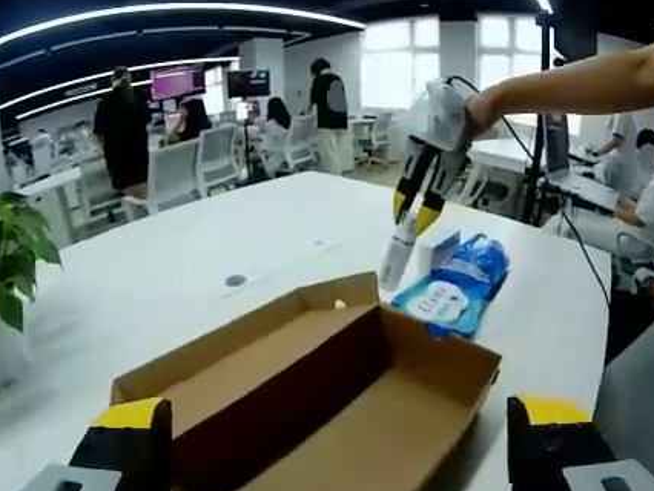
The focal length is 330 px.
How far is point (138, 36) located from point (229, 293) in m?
5.699

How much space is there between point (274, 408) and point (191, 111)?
298.0 cm

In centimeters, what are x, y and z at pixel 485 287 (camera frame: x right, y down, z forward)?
(25.5, 6.6, 47.5)

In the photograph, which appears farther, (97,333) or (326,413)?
(97,333)

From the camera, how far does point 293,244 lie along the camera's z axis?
0.710 meters

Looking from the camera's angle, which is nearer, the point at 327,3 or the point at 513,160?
the point at 513,160

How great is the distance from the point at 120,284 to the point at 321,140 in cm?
318.7

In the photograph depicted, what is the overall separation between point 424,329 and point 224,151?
9.424 feet

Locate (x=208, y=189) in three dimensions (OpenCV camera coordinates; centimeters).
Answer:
(-103.9, -49.3, 267.6)

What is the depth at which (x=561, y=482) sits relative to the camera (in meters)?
0.047

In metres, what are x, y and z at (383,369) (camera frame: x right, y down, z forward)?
(0.068, 0.151, 0.373)

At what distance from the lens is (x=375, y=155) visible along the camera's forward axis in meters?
4.866

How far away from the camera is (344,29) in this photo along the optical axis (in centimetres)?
530.6

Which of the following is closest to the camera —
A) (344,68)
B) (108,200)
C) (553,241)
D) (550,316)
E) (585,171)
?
(550,316)

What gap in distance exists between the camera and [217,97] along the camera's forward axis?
579.9 centimetres

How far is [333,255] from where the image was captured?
0.662 meters

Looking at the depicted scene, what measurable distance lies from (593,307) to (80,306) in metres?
0.983

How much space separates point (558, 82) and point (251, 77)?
3970mm

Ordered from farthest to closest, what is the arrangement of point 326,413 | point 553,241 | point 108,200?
point 108,200, point 553,241, point 326,413

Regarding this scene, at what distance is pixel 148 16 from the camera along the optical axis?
3.417 m

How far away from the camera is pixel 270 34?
5722 mm

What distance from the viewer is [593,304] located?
0.443 metres
